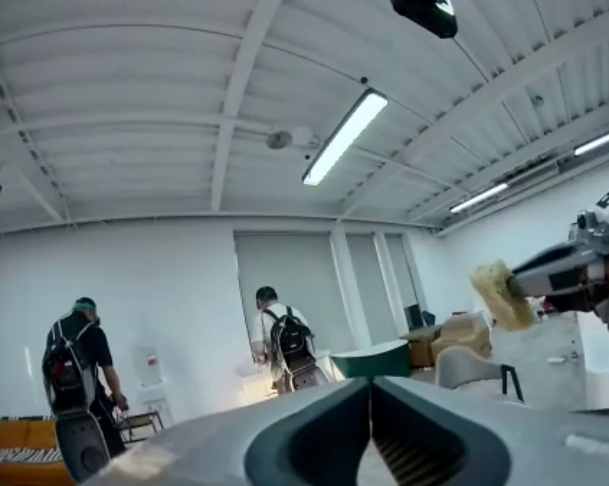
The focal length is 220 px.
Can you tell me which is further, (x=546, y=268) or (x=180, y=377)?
(x=180, y=377)

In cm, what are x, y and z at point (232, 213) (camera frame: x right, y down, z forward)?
(-90.9, -37.5, 278.9)

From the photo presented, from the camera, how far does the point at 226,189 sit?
2.63m

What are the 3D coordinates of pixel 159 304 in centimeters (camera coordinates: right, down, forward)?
(-162.6, 62.1, 223.2)

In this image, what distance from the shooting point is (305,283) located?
314.3 centimetres

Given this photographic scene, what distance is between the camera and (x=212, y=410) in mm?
1978

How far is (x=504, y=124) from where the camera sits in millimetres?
1711

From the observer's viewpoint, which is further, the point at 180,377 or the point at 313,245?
the point at 313,245

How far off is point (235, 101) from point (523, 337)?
446.1 cm

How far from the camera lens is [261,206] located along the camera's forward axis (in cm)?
294.1

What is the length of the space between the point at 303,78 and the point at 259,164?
1.06 m

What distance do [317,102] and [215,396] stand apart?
303.3 cm

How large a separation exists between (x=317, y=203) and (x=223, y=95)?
2.05 metres

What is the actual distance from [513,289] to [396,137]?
2.39 metres

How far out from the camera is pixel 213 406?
6.575 ft

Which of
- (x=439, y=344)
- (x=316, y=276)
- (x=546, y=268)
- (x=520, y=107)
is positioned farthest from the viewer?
(x=316, y=276)

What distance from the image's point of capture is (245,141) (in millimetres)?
1987

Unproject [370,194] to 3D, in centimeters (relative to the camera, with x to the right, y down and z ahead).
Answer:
(87.8, -67.5, 284.1)

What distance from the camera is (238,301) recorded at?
2.60m

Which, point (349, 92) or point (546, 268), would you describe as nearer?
point (546, 268)

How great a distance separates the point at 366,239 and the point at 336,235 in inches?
29.01

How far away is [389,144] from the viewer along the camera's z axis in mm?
2212

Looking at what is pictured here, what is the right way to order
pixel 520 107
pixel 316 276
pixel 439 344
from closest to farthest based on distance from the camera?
pixel 520 107
pixel 439 344
pixel 316 276
